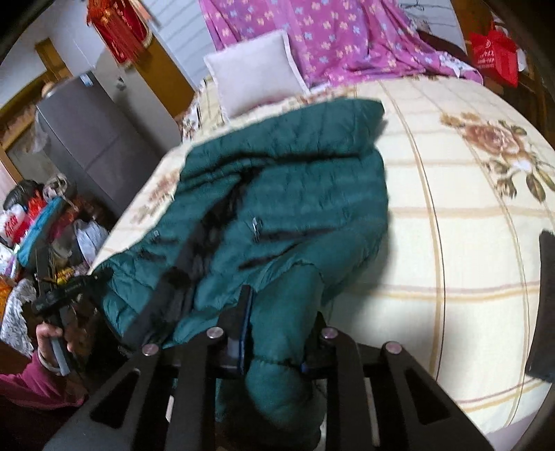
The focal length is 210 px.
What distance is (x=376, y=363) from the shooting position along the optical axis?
6.2 centimetres

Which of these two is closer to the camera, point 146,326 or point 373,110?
point 146,326

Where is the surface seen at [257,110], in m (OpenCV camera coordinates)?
(-0.043, -0.519, 0.761)

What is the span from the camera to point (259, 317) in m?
0.089

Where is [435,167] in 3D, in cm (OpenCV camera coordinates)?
(23.0, -9.6, 21.3)

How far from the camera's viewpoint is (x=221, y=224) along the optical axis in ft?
0.954

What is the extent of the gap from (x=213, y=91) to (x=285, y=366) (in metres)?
1.236

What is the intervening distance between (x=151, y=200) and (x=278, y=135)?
54.5 centimetres

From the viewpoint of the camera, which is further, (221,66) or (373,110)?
(221,66)

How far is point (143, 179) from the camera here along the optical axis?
1364 mm

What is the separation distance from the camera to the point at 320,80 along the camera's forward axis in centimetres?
76.7

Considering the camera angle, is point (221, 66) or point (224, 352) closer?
point (224, 352)

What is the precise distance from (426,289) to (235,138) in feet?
1.258

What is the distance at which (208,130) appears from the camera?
3.049ft

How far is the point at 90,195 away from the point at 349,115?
1672 mm

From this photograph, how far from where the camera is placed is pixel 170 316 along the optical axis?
8.60 inches

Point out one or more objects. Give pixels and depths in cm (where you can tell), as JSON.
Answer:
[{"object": "bed", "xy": [468, 243]}, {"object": "teal jacket", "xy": [284, 194], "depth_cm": 27.3}]

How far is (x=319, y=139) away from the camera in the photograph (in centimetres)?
27.4
